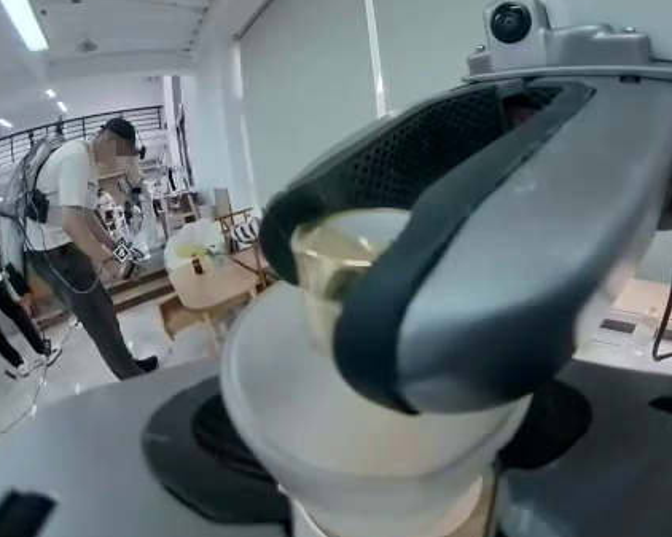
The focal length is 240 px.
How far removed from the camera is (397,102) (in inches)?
37.81

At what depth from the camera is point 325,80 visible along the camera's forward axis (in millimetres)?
1209

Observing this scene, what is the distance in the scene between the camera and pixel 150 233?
328.4 centimetres

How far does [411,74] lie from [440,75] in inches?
5.92

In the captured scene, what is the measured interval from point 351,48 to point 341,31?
0.152 metres

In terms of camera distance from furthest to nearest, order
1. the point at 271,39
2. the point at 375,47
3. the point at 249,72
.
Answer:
the point at 249,72 > the point at 271,39 > the point at 375,47

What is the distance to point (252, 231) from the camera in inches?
64.68

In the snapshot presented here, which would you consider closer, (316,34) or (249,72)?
(316,34)

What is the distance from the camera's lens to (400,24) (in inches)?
29.45

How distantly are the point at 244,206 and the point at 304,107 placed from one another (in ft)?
4.651

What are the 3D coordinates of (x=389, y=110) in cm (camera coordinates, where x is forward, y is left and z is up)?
(100.7, -25.3, 78.2)

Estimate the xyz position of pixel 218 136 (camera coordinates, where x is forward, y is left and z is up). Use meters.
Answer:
(2.309, 1.346, 1.410)

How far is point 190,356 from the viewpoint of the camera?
5.527ft

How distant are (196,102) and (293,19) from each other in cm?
224.5

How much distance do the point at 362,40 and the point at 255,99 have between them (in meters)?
1.358

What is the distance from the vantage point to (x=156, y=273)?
9.018ft

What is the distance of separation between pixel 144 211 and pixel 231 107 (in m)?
2.313

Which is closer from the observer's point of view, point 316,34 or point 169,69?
point 316,34

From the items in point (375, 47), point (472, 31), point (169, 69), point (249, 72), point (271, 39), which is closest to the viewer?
point (472, 31)

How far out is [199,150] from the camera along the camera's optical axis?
121.13 inches

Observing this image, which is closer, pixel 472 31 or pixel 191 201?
pixel 472 31

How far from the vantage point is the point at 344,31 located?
3.153 ft

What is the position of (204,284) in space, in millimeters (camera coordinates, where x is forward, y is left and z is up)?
(1651, 935, -133)
